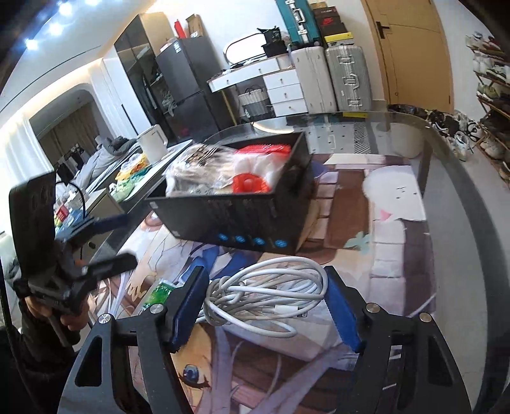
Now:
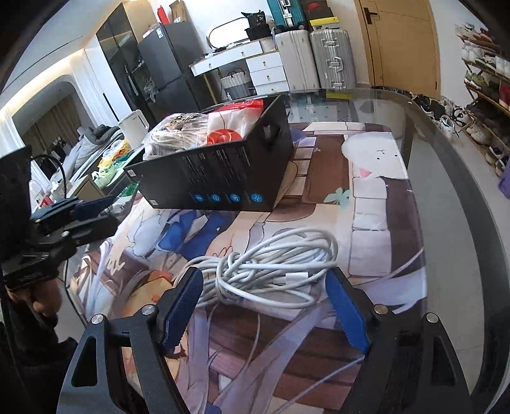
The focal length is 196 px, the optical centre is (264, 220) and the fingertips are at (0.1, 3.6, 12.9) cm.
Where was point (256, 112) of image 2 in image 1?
[283, 158]
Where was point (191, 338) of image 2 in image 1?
[215, 371]
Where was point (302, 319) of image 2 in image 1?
[319, 360]
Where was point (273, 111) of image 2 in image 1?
[297, 151]
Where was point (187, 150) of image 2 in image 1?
[212, 191]
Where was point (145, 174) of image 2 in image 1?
[168, 208]
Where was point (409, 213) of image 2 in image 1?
[425, 258]
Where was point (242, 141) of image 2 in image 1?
[271, 194]
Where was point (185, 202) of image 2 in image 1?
[208, 238]
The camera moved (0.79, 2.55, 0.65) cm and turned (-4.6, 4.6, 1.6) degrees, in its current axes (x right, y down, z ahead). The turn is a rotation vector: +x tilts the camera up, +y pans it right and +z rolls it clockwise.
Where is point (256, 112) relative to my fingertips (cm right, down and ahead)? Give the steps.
Match in image 1: (283, 158)
Lens distortion: too large to triangulate
Depth ≈ 14.4 cm
Right of the camera ≈ -0.7 cm
Down from the camera ≈ -8.9 cm
Offset = (right, down, depth) - fingertips = (-0.7, -8.9, 14.4) - (0.1, 3.6, 12.9) = (-0.8, -12.5, 1.5) cm
Is that point where the fingertips would close? no
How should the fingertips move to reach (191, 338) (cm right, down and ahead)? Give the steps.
Match in image 1: (215, 371)
Lens distortion: too large to triangulate
Depth ≈ 11.7 cm
Right of the camera ≈ -5.3 cm
Down from the camera ≈ 8.6 cm
Offset = (right, down, depth) - fingertips = (-5.3, 8.6, 11.7) - (0.1, 3.6, 12.9) = (-5.4, 5.0, -1.2) cm
Is that point where the fingertips would close? no
